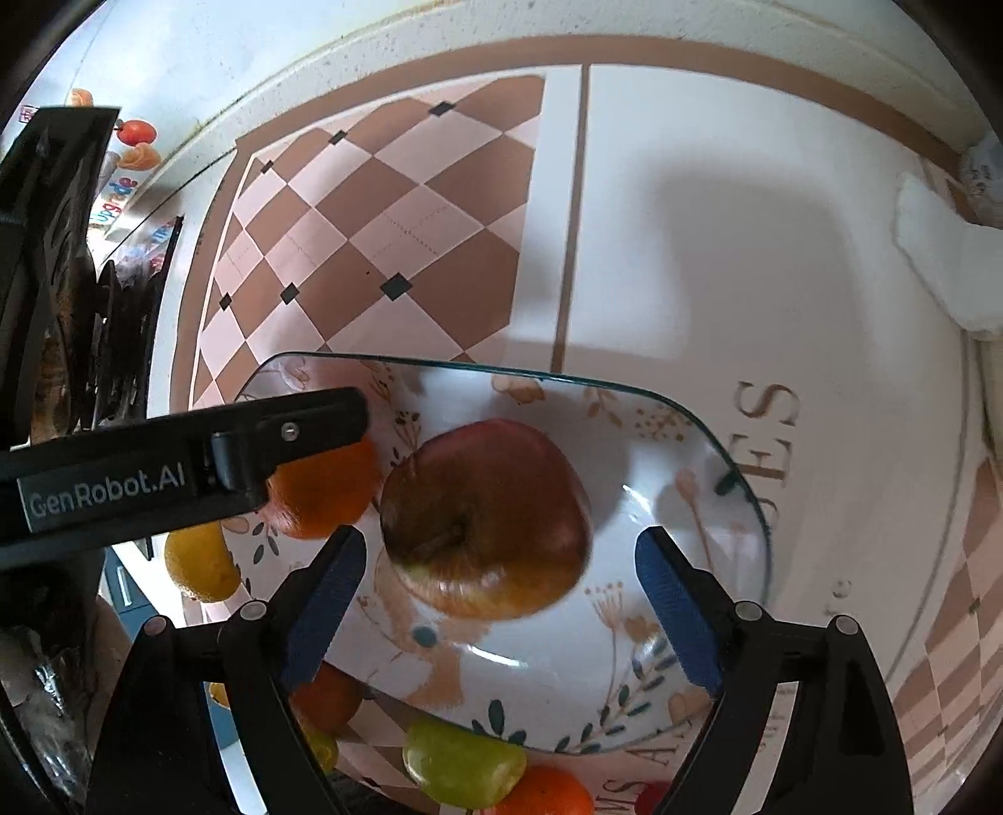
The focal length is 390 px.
Counting the orange at (325, 491) and the red apple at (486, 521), how many lie further right in the image than the red apple: one or none? -> none
Gust hitting the orange at (325, 491) on its centre-facing side: would it move right or left in the photo? -> left
If you scatter-plot the objects' pixel coordinates on matplotlib's default y-up axes without inverting them, which of the red apple or the green fruit at (440, 757) is plotted higher? -> the green fruit
